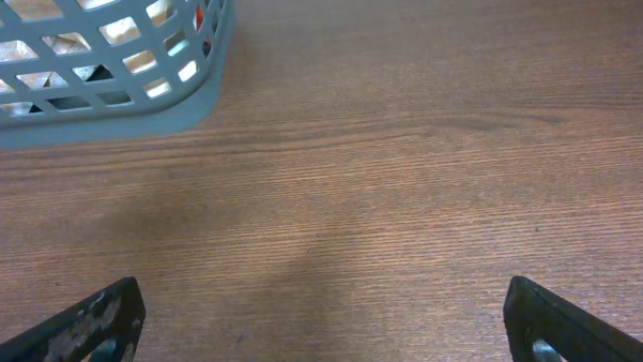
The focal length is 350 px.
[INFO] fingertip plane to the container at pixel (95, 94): 166 millimetres
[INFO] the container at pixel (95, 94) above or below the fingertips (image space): Above
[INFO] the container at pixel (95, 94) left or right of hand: Left
